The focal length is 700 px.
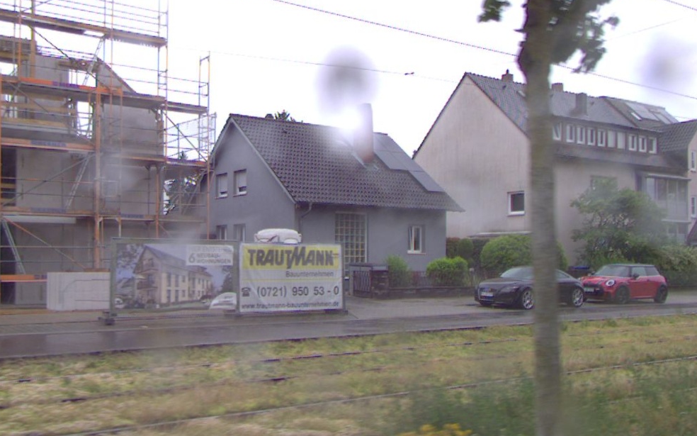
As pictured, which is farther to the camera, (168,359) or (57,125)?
(57,125)

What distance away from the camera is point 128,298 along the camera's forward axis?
16.0 m

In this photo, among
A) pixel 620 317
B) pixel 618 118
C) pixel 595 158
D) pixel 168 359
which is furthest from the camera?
pixel 618 118

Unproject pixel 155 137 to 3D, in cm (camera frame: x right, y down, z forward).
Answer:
(-731, -298, 2581)

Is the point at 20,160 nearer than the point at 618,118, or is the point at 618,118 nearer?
the point at 20,160

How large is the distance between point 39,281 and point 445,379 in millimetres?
17987

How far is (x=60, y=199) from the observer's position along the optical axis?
2259 cm

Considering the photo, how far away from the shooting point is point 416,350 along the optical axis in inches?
459

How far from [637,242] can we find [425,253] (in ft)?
34.3

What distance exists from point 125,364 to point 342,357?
3.31 m

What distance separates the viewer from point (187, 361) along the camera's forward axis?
31.6 ft

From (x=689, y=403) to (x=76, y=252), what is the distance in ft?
68.4

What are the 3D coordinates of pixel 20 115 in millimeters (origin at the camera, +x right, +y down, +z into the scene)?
(-10474, -3190, 21022)

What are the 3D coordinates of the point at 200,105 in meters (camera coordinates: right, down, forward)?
(-5.57, -4.09, 25.83)

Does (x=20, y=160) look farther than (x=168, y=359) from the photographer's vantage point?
Yes

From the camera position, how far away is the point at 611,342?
42.3 feet

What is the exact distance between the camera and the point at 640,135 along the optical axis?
4693cm

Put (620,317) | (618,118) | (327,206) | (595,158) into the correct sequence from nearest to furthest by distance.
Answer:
1. (620,317)
2. (327,206)
3. (595,158)
4. (618,118)

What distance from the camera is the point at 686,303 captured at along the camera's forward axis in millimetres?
20699

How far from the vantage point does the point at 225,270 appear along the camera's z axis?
17688 millimetres

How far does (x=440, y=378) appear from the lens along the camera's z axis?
9.15 metres

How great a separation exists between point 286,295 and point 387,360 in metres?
8.97

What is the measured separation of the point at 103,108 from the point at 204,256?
10.1 meters
